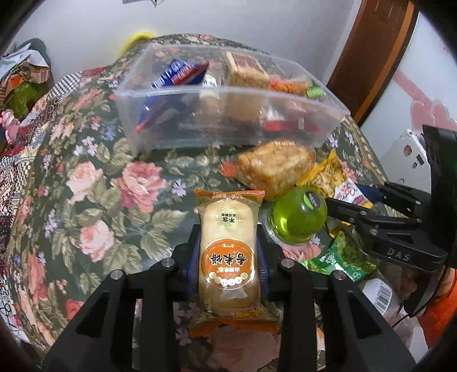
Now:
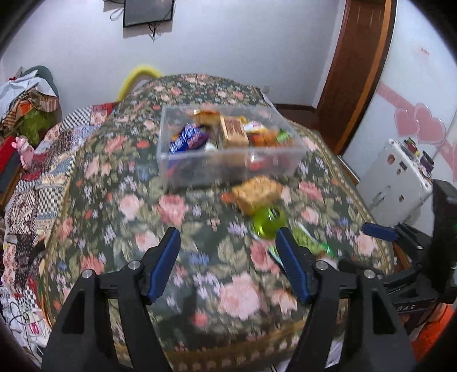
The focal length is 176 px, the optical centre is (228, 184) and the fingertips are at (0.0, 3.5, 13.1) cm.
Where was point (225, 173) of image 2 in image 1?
[229, 131]
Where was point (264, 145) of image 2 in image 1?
[291, 94]
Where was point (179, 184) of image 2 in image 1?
[155, 146]
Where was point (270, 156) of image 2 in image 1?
[296, 115]
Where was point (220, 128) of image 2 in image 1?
[224, 62]
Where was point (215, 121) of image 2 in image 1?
[218, 58]
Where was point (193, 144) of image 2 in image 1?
[180, 80]
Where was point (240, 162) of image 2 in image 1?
[253, 118]
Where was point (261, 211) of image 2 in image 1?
[287, 193]
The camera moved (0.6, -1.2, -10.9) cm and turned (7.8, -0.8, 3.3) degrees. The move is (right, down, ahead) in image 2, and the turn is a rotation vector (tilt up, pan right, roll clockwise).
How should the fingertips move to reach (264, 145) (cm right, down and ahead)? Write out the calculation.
In image 1: (291, 94)
Lens distortion: too large to triangulate
Estimated depth ≈ 31.1 cm
Right of the camera ≈ 6.6 cm
Down from the camera ≈ -7.1 cm
From the fingertips = (right, down, depth) − fingertips = (6.6, -7.1, 31.1) − (0.0, 3.5, 13.1) = (6.6, -10.6, 18.0) cm
Between the fingers? no
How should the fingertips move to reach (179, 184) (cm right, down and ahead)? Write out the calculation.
In image 1: (155, 146)
Lens distortion: too large to triangulate
Estimated depth ≈ 28.3 cm
Right of the camera ≈ -8.2 cm
Down from the camera ≈ 0.0 cm
From the fingertips = (right, down, depth) − fingertips = (-8.2, 0.0, 28.3) − (0.0, 3.5, 13.1) = (-8.2, -3.5, 15.2) cm
Between the fingers? no
